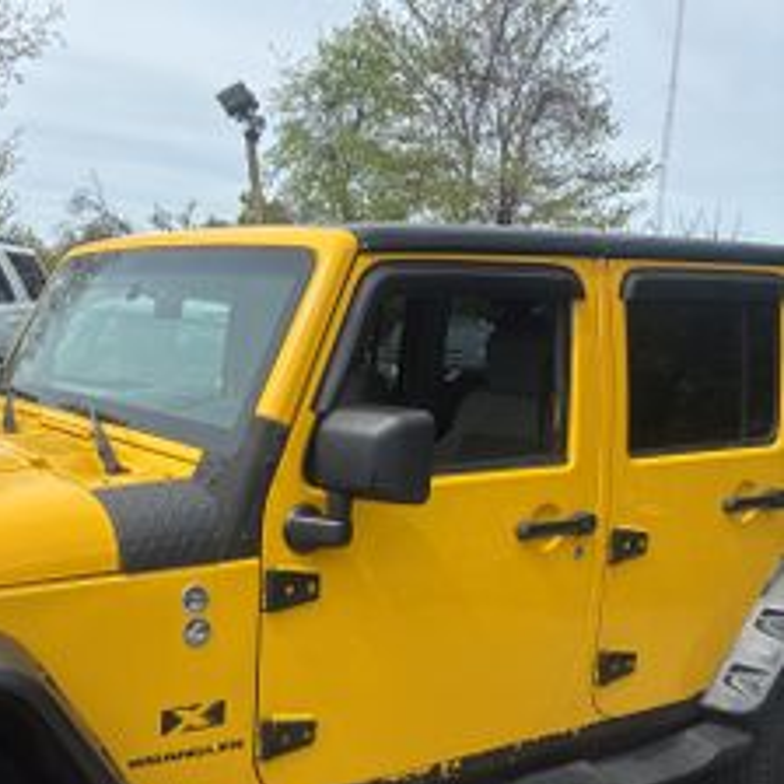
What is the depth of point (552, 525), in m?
2.530
